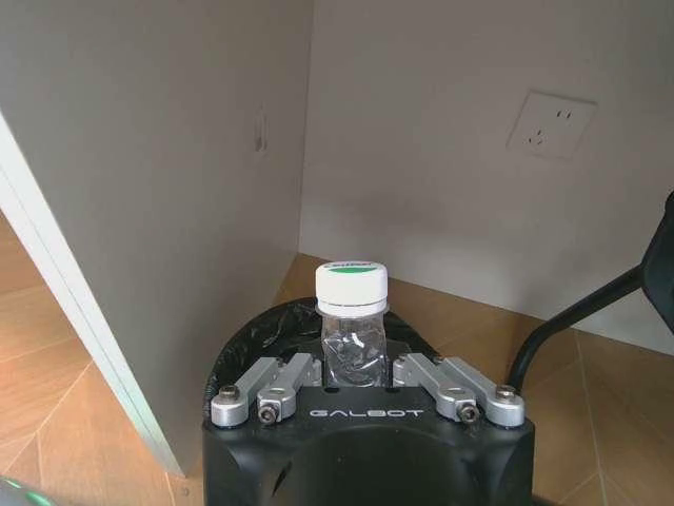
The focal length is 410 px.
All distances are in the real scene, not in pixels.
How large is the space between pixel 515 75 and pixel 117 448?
74.1 centimetres

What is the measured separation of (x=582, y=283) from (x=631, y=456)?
11.22 inches

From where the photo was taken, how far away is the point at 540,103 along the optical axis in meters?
0.55

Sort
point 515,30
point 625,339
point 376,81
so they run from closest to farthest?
point 515,30 → point 376,81 → point 625,339

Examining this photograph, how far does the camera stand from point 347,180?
2.336 feet

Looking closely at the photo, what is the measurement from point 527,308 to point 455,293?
140mm

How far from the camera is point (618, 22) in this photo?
1.582 feet

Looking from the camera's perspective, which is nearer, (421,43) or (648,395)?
(421,43)

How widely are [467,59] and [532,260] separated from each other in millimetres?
376

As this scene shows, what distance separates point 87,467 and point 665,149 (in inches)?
35.15

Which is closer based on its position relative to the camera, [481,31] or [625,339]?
[481,31]

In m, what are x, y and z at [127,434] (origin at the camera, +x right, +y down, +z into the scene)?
(-0.290, 0.254, 0.583)

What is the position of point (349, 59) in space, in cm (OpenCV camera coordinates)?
(2.5, -27.7, 57.6)

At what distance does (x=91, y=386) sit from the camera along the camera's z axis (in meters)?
0.64

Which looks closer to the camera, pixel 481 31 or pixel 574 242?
pixel 481 31

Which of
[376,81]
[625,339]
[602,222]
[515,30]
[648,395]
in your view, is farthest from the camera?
[625,339]

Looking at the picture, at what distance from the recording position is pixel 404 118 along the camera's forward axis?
2.004 feet

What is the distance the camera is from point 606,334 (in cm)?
81.7

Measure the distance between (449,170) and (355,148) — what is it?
153mm

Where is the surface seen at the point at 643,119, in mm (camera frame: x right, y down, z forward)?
(415, -182, 540)

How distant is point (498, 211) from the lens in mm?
681

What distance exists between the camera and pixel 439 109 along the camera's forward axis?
23.20 inches

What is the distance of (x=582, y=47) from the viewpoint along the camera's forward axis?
0.50 m
